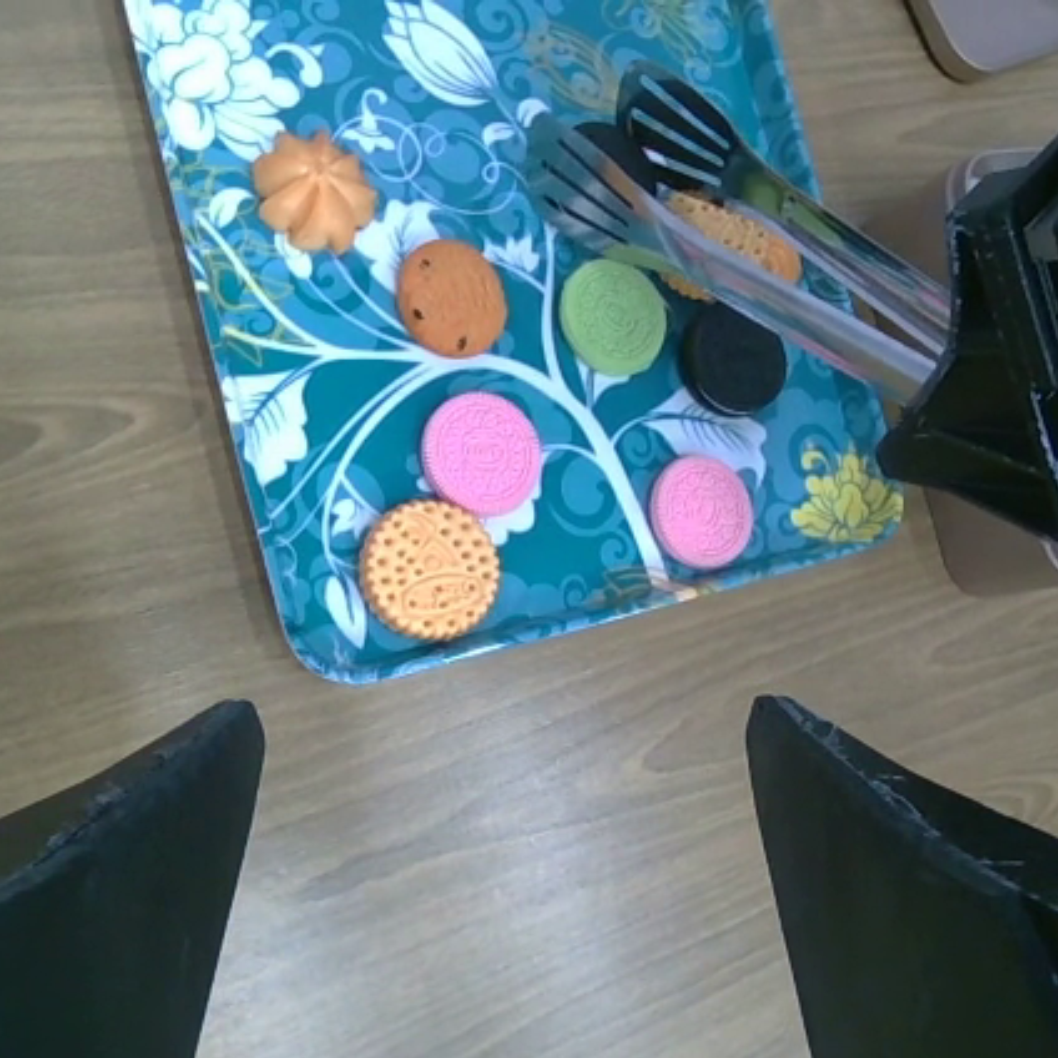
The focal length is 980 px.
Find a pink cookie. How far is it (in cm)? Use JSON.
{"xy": [480, 442], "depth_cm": 34.7}
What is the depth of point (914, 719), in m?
0.419
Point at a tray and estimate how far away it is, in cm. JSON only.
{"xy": [430, 88], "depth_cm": 36.4}
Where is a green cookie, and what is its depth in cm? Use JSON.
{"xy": [612, 310], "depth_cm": 37.5}
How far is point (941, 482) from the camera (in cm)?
29.7
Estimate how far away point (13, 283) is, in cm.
30.2
